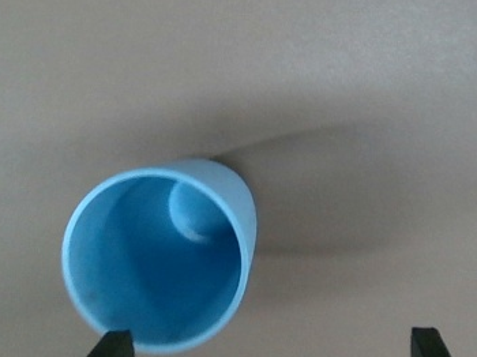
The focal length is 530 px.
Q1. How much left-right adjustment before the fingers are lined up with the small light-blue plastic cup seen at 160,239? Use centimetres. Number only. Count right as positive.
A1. -7.4

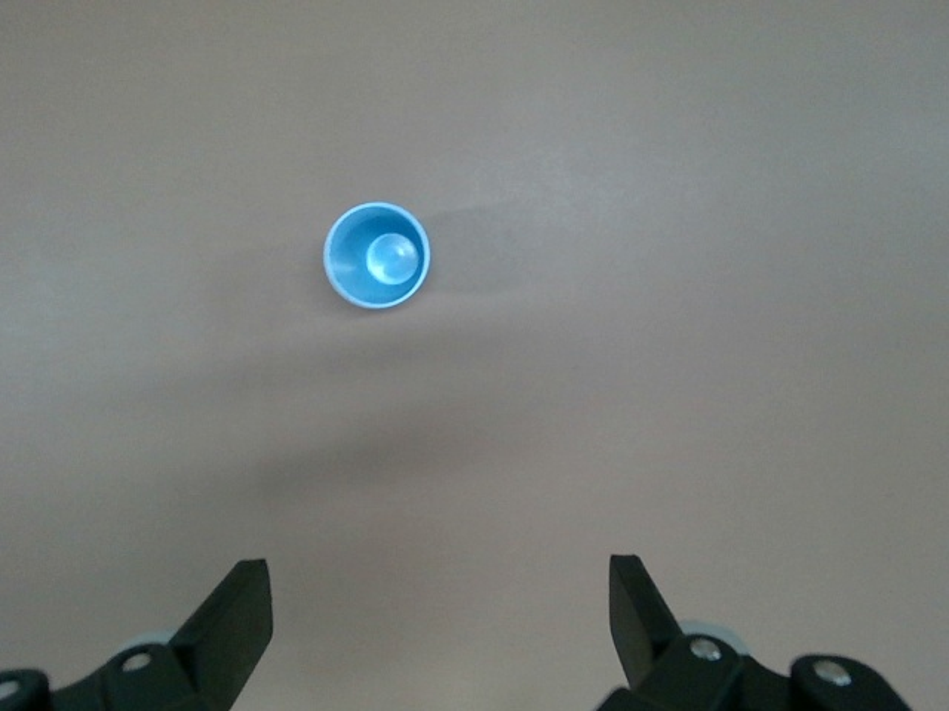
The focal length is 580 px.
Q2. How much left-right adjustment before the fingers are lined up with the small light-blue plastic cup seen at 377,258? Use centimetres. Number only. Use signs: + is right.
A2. -8.0

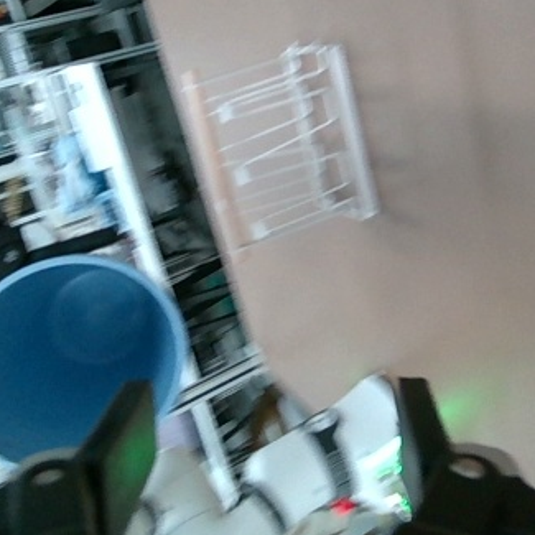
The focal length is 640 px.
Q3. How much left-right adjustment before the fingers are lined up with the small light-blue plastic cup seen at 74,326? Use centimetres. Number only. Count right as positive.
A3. -7.8

